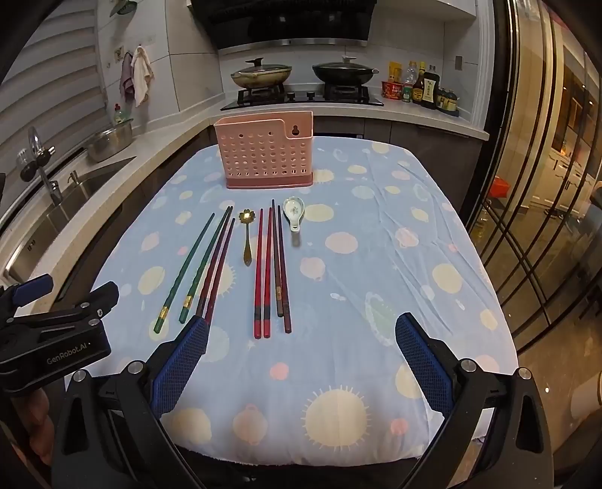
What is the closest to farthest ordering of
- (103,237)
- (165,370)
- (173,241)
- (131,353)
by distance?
1. (165,370)
2. (131,353)
3. (173,241)
4. (103,237)

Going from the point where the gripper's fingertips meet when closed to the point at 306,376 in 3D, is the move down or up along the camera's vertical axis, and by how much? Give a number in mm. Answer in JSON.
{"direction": "down", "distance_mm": 89}

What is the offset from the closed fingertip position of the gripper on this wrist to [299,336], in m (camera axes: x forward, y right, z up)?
(0.118, -0.005, -0.056)

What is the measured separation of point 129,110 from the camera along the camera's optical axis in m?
0.752

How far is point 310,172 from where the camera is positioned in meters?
0.449

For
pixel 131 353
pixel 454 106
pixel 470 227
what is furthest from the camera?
pixel 470 227

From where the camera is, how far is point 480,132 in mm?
749

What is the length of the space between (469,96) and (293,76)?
3.416ft

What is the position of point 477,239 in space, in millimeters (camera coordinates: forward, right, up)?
(1076, 1012, 80)

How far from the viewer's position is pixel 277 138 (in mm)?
386

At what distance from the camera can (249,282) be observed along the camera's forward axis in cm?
30.1

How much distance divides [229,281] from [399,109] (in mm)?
1013

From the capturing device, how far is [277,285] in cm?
29.2

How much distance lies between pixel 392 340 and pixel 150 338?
0.296 m

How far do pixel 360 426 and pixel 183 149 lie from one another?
900mm

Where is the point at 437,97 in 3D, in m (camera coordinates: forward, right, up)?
(0.914, 0.741, 0.857)

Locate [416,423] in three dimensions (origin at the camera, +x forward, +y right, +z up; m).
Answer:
(0.165, 0.113, -0.170)

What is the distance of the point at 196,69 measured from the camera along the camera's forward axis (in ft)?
2.732

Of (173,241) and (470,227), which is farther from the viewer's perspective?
(470,227)

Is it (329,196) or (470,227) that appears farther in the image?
(470,227)

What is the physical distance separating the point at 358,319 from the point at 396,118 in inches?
35.11

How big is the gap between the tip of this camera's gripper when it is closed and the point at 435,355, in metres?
0.075

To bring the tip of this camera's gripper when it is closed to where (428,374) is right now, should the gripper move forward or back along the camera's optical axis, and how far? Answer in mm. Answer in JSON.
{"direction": "back", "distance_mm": 57}

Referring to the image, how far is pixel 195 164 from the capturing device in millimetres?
579

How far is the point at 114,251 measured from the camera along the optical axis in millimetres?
353

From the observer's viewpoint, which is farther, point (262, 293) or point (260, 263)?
point (260, 263)

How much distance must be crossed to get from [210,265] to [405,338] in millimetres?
287
